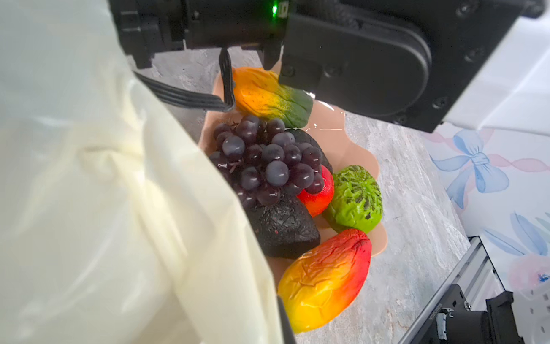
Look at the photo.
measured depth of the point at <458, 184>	69 cm
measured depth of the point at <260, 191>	22 cm
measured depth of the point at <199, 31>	10 cm
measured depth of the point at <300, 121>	32 cm
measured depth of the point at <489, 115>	11 cm
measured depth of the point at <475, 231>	69 cm
